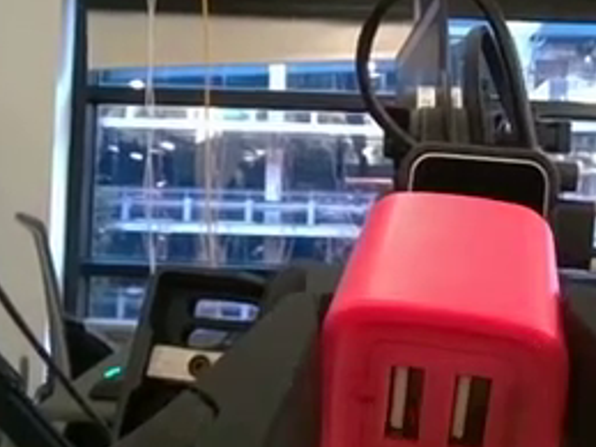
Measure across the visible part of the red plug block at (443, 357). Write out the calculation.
Real size ≈ 2.9 cm
Edge pixels: (323, 357), (567, 357)
Size in pixels = 567 - 323 = 244 px
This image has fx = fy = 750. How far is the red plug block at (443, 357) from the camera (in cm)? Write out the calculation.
Depth = focal length * real size / size in pixels = 750 * 2.9 / 244 = 8.9 cm
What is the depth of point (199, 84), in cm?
341.0
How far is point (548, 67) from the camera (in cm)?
346.8
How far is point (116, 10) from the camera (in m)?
3.427
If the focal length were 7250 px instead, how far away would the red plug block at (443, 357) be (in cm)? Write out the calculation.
Depth = focal length * real size / size in pixels = 7250 * 2.9 / 244 = 86.2 cm
